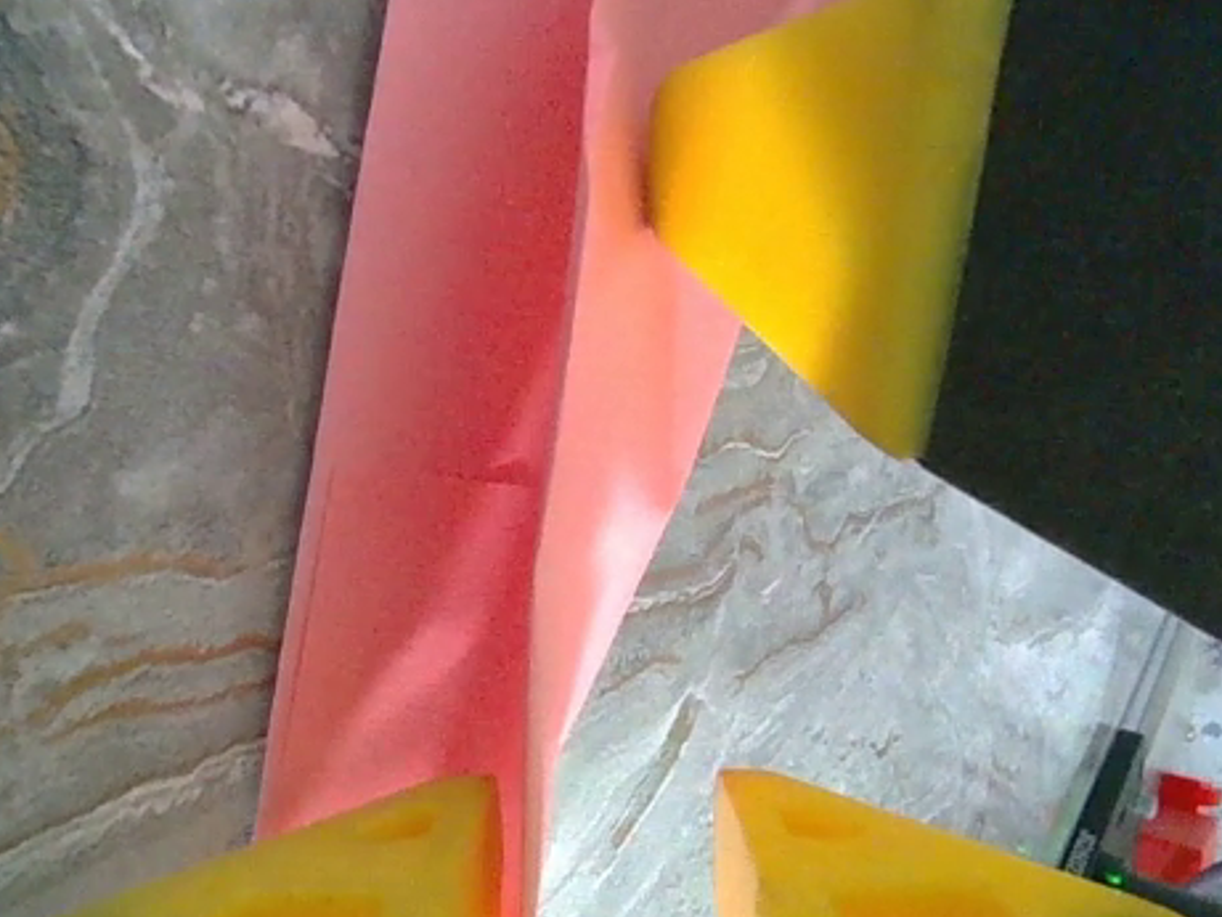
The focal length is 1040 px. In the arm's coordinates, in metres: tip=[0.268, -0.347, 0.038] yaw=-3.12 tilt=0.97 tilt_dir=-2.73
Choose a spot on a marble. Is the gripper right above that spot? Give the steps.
Marble: at (72, 438)
Where the gripper would land: (443, 771)
Offset right in the picture ≈ -0.034 m
Offset up in the picture ≈ 0.037 m
Picture right, in the arm's axes = (cos(yaw), sin(yaw)) = (cos(-3.12), sin(-3.12)) = (-1.000, -0.022)
Picture up, in the arm's axes = (-sin(yaw), cos(yaw)) = (0.022, -1.000)
Move = offset right * picture right + offset up * picture up = -0.034 * (-1.000, -0.022) + 0.037 * (0.022, -1.000) = (0.035, -0.036) m
New position = tip + move = (0.268, -0.347) + (0.035, -0.036) = (0.303, -0.383) m
Length of the move = sqrt(0.035^2 + (-0.036)^2) = 0.050 m
Lined up (within 0.02 m)? 0.050 >= 0.02, so no
